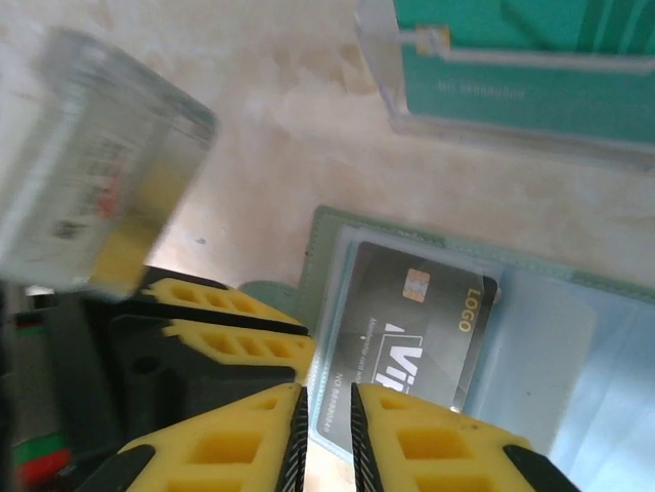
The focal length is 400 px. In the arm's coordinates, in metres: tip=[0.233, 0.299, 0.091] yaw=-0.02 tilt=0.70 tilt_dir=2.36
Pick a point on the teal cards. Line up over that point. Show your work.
Teal cards: at (512, 72)
Where the gripper would land: (424, 344)
Error right in the picture ≈ 0.034 m
Error up in the picture ≈ 0.088 m
Picture right, in the arm's axes = (cos(yaw), sin(yaw)) = (cos(-0.02), sin(-0.02)) = (1.000, -0.020)
Picture up, in the arm's axes = (-sin(yaw), cos(yaw)) = (0.020, 1.000)
Move = error right · picture right + error up · picture up = 0.034 · (1.000, -0.020) + 0.088 · (0.020, 1.000) = (0.036, 0.087) m
New position = tip + move = (0.233, 0.299) + (0.036, 0.087) = (0.269, 0.386) m
Distance to move = √(0.036² + 0.087²) = 0.094 m
Already lined up (within 0.02 m)? 0.094 ≥ 0.02, so no
